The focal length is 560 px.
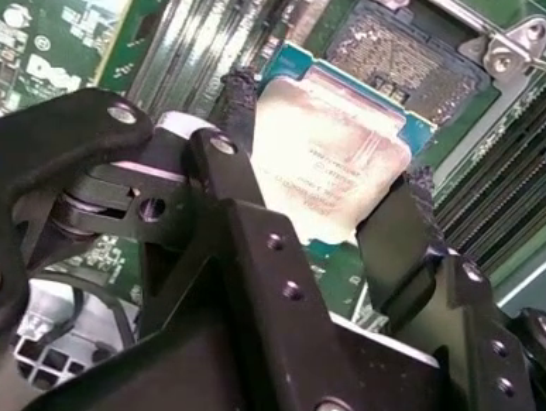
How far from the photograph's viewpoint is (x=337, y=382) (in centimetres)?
6.8

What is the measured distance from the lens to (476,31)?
175mm

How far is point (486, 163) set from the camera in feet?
0.66

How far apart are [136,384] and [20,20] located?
0.538 feet

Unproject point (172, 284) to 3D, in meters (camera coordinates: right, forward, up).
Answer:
(-0.018, 0.099, -0.014)

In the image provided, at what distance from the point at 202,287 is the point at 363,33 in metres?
0.12

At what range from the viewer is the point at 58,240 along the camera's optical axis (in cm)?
9.7

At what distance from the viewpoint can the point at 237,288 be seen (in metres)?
0.08

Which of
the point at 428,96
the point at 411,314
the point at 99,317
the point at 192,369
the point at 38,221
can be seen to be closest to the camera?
the point at 192,369

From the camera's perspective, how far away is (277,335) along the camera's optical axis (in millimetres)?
69

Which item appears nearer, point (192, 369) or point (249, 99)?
point (192, 369)

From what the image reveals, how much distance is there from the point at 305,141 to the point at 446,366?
0.07 meters

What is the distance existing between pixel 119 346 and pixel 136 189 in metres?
0.22

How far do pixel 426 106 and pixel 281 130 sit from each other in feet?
0.23

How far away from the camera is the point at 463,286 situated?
0.375 ft

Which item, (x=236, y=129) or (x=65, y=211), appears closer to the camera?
(x=65, y=211)

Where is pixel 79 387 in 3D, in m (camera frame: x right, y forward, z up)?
(-0.021, 0.061, -0.020)

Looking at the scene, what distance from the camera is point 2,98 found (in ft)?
0.68

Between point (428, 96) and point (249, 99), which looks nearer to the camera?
point (249, 99)

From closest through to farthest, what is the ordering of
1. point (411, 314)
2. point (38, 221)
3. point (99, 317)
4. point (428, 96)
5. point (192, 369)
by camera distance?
point (192, 369) → point (38, 221) → point (411, 314) → point (428, 96) → point (99, 317)

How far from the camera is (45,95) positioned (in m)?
0.20

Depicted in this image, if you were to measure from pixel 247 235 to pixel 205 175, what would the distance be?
2.0 cm

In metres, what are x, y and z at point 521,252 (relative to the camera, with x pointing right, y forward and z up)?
(0.099, 0.223, -0.019)
